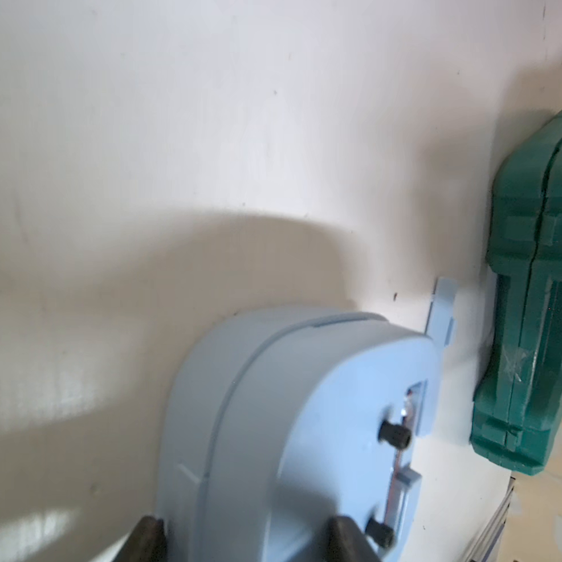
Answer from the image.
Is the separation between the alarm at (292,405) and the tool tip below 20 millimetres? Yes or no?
no
